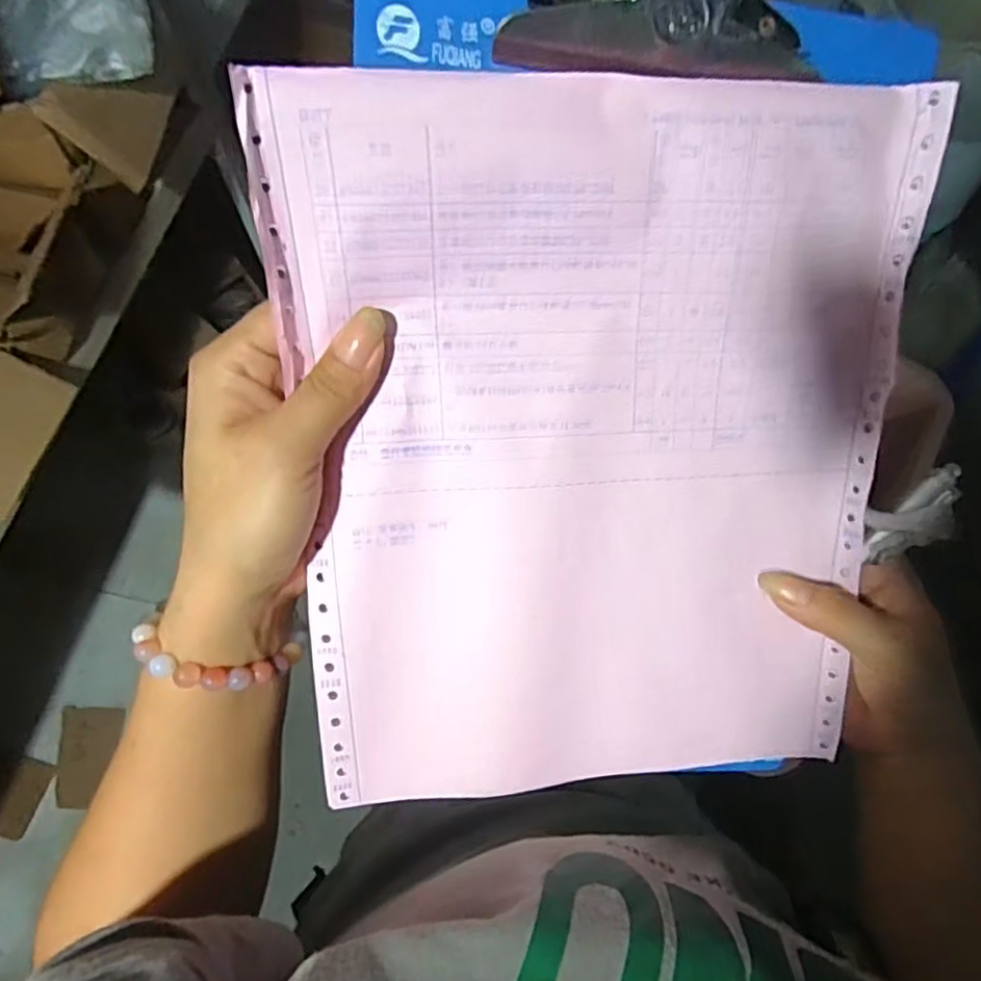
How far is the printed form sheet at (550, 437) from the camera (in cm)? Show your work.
Opposite edges: (592, 72), (592, 779)
True size ≈ 28.3 cm
Size in the image = 779 − 72 = 707 px
Focal length ≈ 670 px
Depth = focal length × true size ÷ size in the image = 670 × 28.3 ÷ 707 = 26.8 cm
